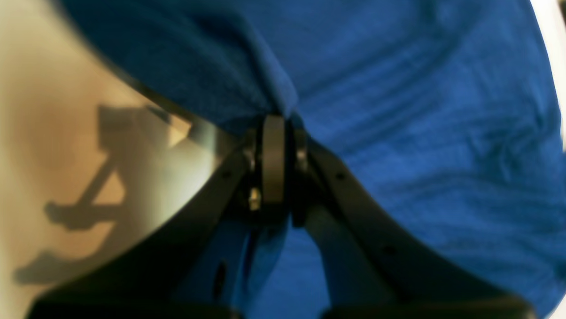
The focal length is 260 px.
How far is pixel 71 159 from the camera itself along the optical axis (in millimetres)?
160

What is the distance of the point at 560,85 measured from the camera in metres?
0.231

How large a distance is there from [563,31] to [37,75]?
1.321 feet

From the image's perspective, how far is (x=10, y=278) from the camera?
0.169 meters

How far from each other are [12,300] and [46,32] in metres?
0.178

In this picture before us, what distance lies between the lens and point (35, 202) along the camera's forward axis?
0.162 meters

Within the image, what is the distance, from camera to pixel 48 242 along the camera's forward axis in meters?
0.168

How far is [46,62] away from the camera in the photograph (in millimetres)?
147

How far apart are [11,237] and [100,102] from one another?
10.7 cm

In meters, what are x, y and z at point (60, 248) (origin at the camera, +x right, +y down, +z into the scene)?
(-0.149, 0.059, 0.171)

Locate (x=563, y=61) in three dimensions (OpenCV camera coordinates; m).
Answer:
(0.253, -0.088, 0.227)

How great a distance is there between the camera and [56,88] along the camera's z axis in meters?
0.151

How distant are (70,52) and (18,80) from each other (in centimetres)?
3.4

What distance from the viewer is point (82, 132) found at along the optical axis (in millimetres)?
158

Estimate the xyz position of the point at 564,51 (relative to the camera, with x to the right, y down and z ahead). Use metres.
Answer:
(0.252, -0.096, 0.225)

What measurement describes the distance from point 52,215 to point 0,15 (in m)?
0.120

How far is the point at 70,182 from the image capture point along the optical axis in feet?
0.535
